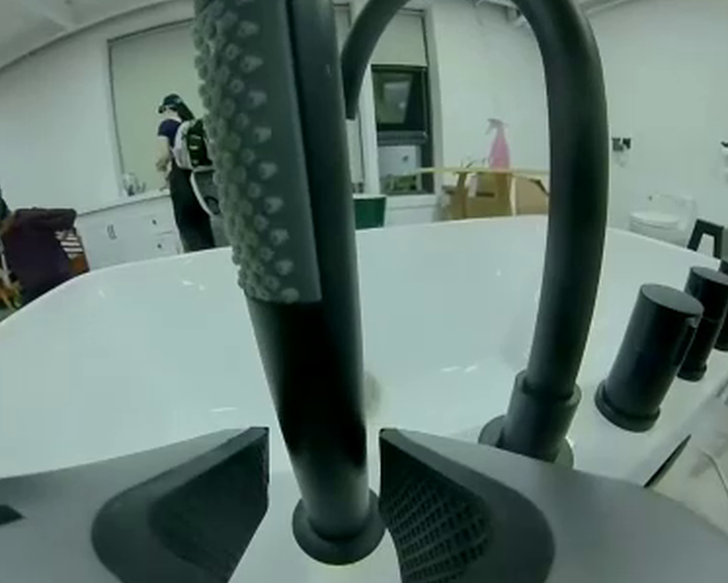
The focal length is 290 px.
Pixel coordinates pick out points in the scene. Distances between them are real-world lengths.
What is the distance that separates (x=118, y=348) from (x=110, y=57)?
10.657 ft

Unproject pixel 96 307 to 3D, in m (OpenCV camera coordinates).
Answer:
(-0.654, 0.043, 0.562)

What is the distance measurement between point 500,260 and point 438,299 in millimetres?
234

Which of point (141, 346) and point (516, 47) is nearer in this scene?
point (141, 346)

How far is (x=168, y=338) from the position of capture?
66.3 cm

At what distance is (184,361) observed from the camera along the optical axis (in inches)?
26.97

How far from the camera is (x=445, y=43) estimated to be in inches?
97.80

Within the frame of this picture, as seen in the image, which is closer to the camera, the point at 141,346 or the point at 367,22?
the point at 367,22

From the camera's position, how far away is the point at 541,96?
284.6 centimetres

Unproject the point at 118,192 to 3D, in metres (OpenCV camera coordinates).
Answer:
(-2.337, -0.960, 2.193)

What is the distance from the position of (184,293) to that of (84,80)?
125.27 inches

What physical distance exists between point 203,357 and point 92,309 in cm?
31.2

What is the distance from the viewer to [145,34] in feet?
5.922

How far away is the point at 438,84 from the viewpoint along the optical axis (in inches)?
103.60

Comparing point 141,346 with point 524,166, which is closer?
point 141,346

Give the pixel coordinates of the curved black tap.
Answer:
(568, 116)

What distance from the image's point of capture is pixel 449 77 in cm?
260.9

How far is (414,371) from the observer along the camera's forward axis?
85.2cm
